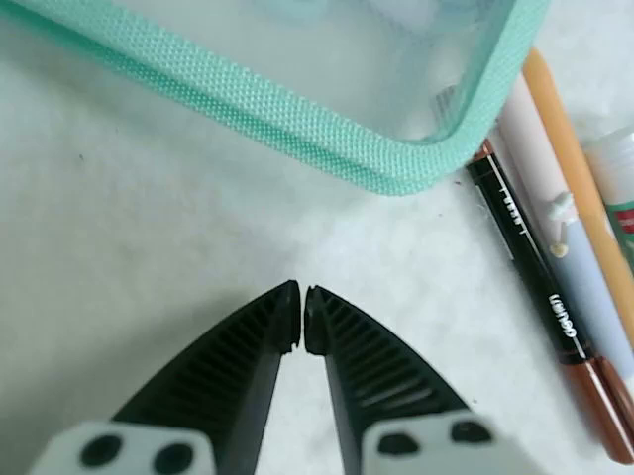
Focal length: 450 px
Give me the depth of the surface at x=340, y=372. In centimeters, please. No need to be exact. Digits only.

9

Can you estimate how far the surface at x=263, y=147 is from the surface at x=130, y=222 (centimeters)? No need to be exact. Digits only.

5

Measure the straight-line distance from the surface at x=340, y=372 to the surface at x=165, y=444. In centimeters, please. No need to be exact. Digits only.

4

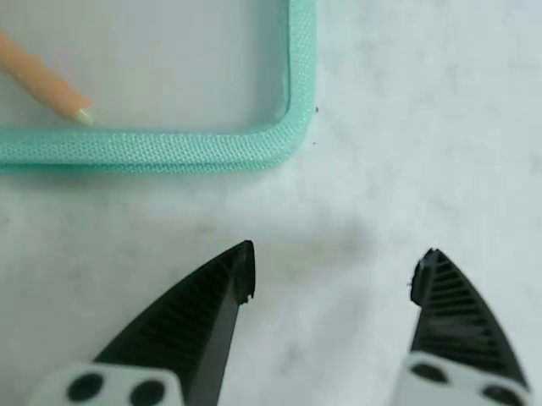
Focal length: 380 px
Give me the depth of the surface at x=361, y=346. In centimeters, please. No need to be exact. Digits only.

16

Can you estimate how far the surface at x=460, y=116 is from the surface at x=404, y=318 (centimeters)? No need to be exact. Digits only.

9

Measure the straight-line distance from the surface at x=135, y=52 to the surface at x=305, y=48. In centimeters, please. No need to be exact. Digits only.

7

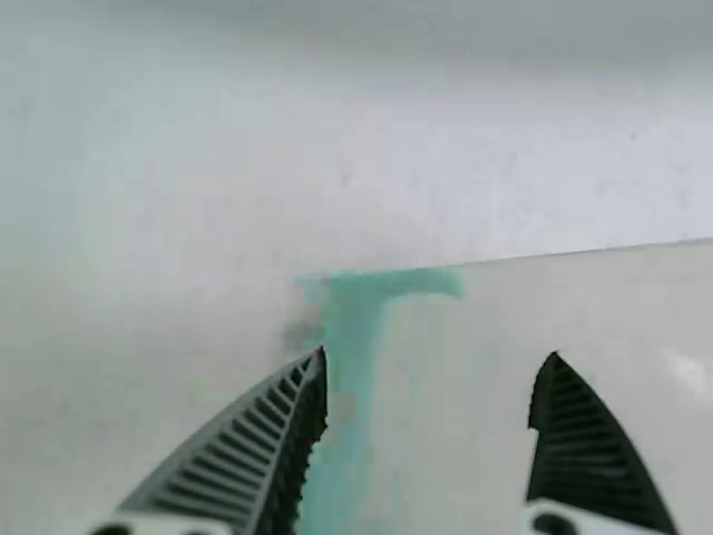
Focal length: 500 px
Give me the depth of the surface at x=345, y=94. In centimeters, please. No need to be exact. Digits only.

29

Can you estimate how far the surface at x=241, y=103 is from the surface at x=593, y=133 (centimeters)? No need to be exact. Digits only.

20

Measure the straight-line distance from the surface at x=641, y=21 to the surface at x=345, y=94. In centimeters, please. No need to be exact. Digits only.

20

